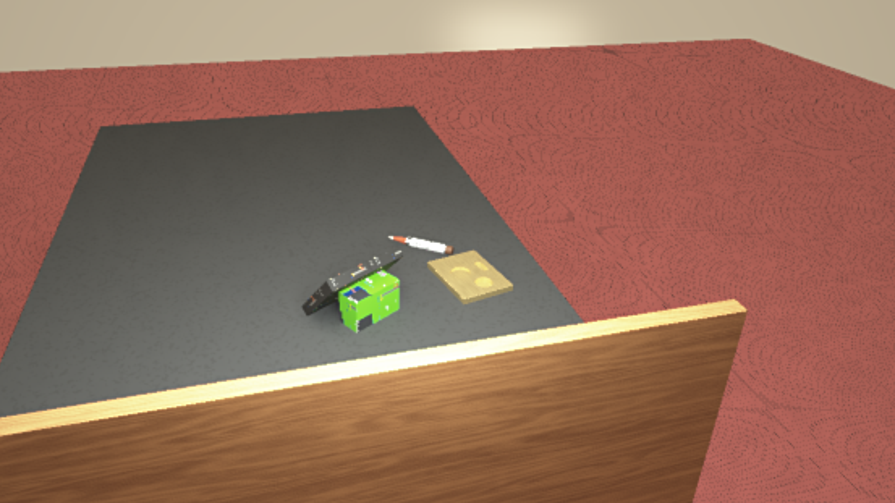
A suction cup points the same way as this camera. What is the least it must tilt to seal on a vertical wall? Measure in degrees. 31
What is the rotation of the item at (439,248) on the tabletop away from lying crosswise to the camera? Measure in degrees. 20
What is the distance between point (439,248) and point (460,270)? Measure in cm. 7.0
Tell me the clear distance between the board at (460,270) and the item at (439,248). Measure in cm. 1.2
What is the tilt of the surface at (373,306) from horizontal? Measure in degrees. 90
